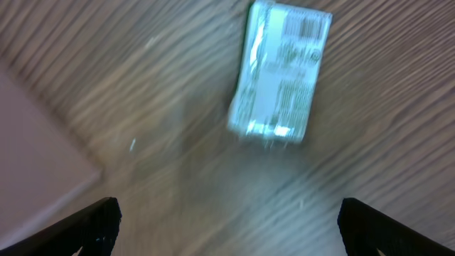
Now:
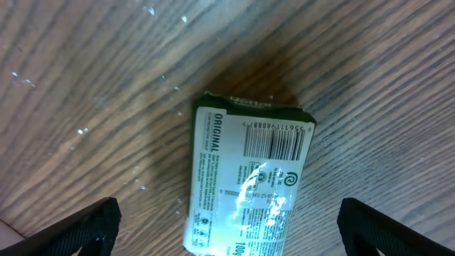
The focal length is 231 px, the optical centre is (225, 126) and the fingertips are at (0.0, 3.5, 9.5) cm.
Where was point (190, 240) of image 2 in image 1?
[235, 115]
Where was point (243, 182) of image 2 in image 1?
[282, 56]
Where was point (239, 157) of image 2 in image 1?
[281, 35]
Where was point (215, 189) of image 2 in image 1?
[262, 62]
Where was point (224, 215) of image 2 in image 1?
[266, 86]
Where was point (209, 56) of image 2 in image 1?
out of view
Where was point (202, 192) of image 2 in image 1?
[252, 65]
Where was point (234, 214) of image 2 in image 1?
[274, 84]
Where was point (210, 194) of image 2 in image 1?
[257, 67]
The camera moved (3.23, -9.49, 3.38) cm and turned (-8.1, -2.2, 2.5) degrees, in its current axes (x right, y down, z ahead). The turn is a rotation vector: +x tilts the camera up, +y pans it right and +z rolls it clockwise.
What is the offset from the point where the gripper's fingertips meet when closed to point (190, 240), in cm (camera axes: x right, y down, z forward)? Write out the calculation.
Same point in image 1: (235, 115)
Lens distortion: small
With the camera's turn undone = (235, 115) rotated by (8.1, 2.2, -2.5) degrees = (243, 81)
Shift in y = 81 - 240 = -159 px
Pixels from centre = 81 - 126 = -45 px
Depth = (focal length * move down - pixels from centre * move ahead) / shift = (231 * (-9.49) - (-45) * 3.38) / (-159) = (-2192.19 - (-152.1)) / (-159) = -2040.09 / (-159) = 12.8 cm
Right of the camera = (x - centre x) * depth / focal length = (190 - 225) * 12.8 / 231 = -1.9 cm
Down from the camera = (y - centre y) * depth / focal length = (240 - 126) * 12.8 / 231 = 6.3 cm
From the fingertips = (right, down, depth) - fingertips = (-1.9, 6.3, 12.8) - (0.0, 3.5, 9.5) = (-1.9, 2.8, 3.3) cm
Between the fingers? no
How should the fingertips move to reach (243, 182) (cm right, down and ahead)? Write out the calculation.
Same point in image 1: (282, 56)
Lens distortion: small
With the camera's turn undone = (282, 56) rotated by (8.1, 2.2, -2.5) degrees = (291, 15)
Shift in y = 15 - 182 = -167 px
Pixels from centre = 15 - 126 = -111 px
Depth = (focal length * move down - pixels from centre * move ahead) / shift = (231 * (-9.49) - (-111) * 3.38) / (-167) = (-2192.19 - (-375.18)) / (-167) = -1817.01 / (-167) = 10.9 cm
Right of the camera = (x - centre x) * depth / focal length = (243 - 225) * 10.9 / 231 = 0.8 cm
Down from the camera = (y - centre y) * depth / focal length = (182 - 126) * 10.9 / 231 = 2.6 cm
From the fingertips = (right, down, depth) - fingertips = (0.8, 2.6, 10.9) - (0.0, 3.5, 9.5) = (0.8, -0.9, 1.4) cm
Between the fingers? no
